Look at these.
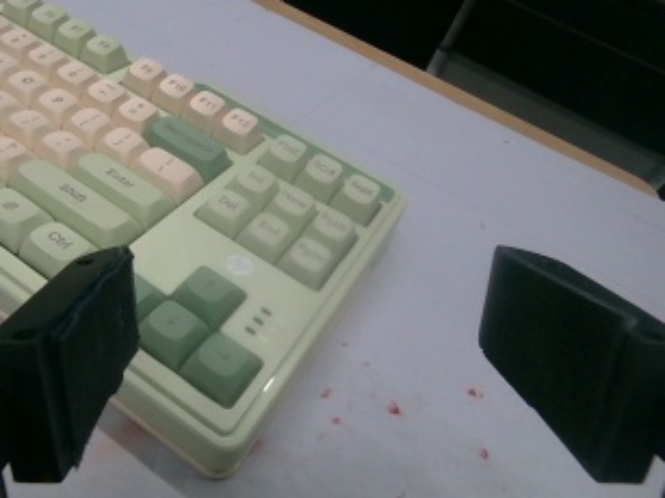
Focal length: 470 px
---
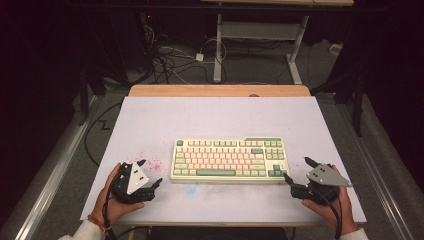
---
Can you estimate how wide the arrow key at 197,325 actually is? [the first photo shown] 0.7 inches.
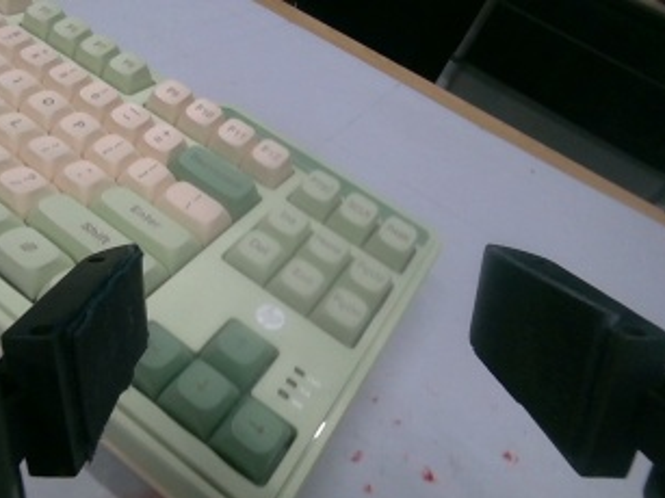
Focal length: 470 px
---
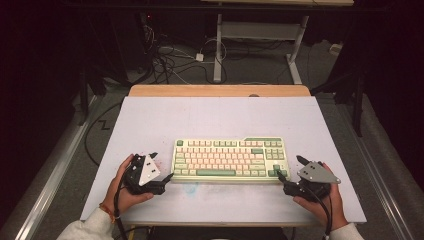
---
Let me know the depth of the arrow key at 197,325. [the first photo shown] 5.8 inches.
